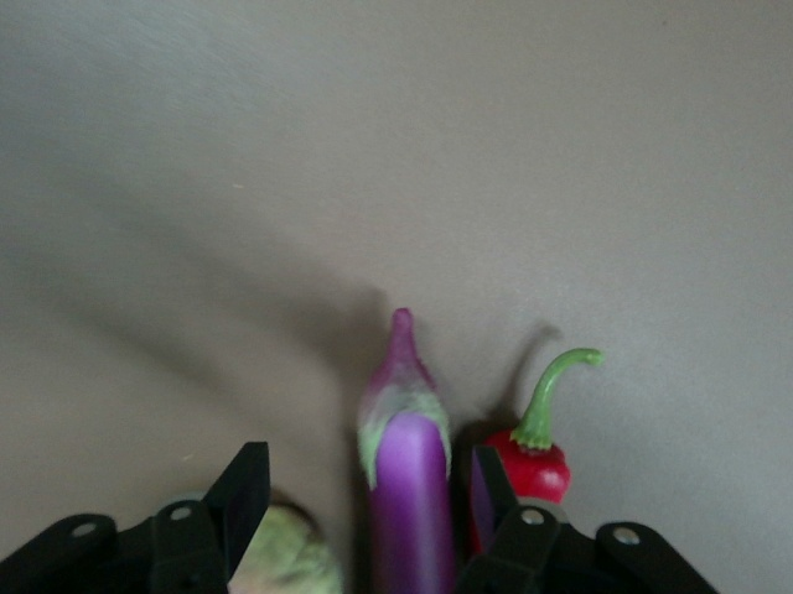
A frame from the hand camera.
If a laser pointer held at the fuzzy fruit seen at <286, 564> put its dot on the eggplant seen at <408, 495>, in which direction across the image was it shining, right or left?
[A] right
[B] left
A

Seen from the camera, does reaching the eggplant seen at <408, 495> from its right put the hand between the chili seen at <535, 463> and the eggplant seen at <408, 495>?
[A] no
[B] yes
B

With scissors working down from the picture's top, which of the chili seen at <535, 463> or the fuzzy fruit seen at <286, 564> do they reach first?
[A] the chili
[B] the fuzzy fruit
A

Which direction, right or left in the image, do you nudge the fuzzy fruit seen at <286, 564> to move it farther from the chili seen at <535, 463>?
[A] left
[B] right
A

